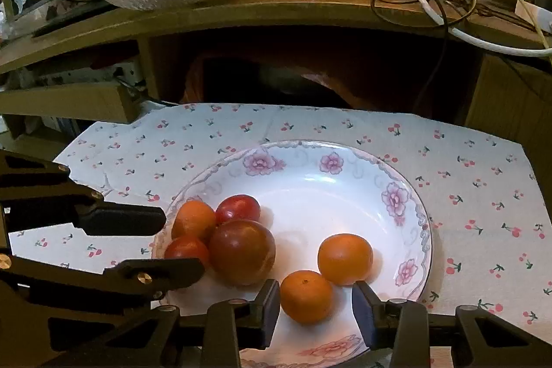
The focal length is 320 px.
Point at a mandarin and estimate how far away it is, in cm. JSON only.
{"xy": [306, 297], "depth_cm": 17.0}
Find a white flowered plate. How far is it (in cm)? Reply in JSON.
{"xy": [315, 149], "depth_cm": 25.5}
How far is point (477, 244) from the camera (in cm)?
22.2
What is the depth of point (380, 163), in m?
0.23
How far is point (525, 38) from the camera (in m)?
0.24
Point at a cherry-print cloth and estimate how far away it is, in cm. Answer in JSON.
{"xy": [489, 199], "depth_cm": 25.1}
